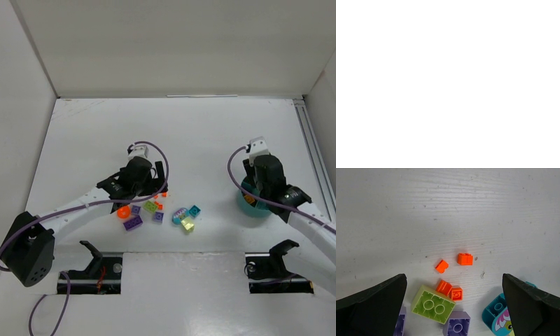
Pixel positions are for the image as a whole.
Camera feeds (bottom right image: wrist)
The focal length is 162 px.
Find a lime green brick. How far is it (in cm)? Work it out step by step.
Location: (433, 304)
Endpoints: (414, 296), (450, 313)
Apparent span = √((450 - 414)² + (313 - 296)²) = 40 px
Real span ≈ 5.1 cm
Depth = focal length × real span / apparent span = 162 × 5.1 / 40 = 20.7 cm
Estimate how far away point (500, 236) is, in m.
0.24
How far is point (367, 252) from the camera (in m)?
0.19
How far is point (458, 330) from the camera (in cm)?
21.9
